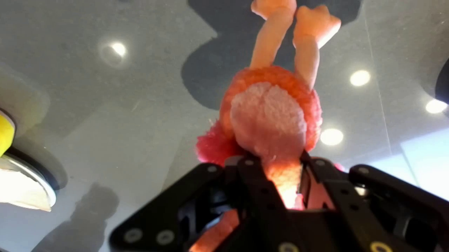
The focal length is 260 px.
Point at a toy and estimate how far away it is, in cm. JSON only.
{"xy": [267, 125], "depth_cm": 14.5}
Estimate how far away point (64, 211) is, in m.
0.621
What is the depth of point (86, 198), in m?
0.555
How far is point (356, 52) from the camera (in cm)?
24.8
